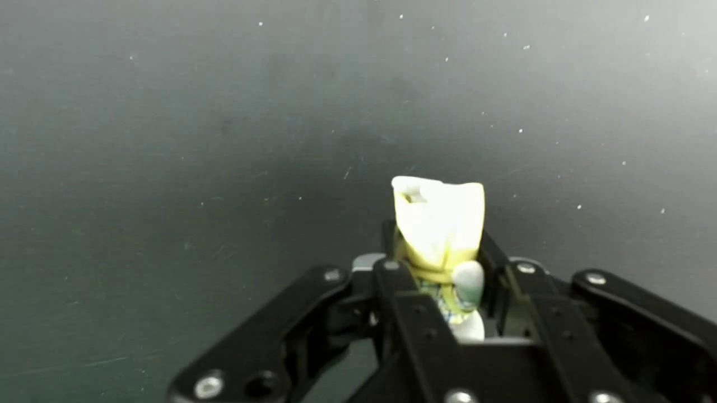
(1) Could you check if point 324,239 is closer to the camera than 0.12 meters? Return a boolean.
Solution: false
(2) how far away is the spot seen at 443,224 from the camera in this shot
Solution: around 0.16 meters
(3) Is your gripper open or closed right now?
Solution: It is mostly closed, with its fingers around a pale yellow and white object.
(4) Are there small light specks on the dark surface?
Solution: Yes, there are.
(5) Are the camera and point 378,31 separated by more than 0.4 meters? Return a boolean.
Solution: false
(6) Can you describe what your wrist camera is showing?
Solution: A black gripper with visible screws reaches in from the bottom of the view, with a pale yellow and white object between its fingers. Behind it is a plain dark grey-green surface dotted with small light specks and faint scratches.
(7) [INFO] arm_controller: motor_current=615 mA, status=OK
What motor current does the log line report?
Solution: The log line reports a motor current of 615 mA.
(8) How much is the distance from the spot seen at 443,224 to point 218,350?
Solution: around 0.10 meters
